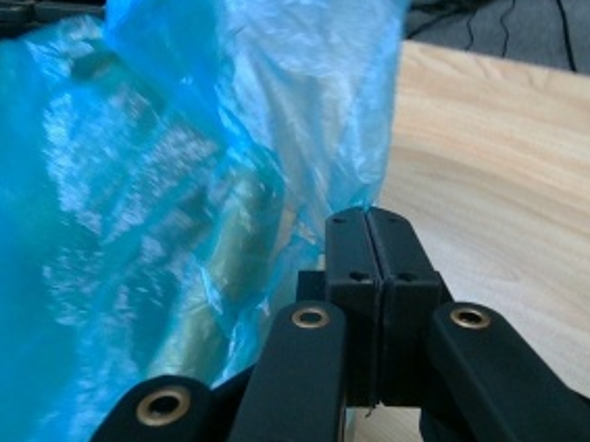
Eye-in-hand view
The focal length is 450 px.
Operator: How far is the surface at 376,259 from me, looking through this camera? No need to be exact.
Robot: It's 9 cm away.
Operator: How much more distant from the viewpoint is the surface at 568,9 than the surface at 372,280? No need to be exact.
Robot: The gap is 122 cm.
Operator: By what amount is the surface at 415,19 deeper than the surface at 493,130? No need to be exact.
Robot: Just about 118 cm.
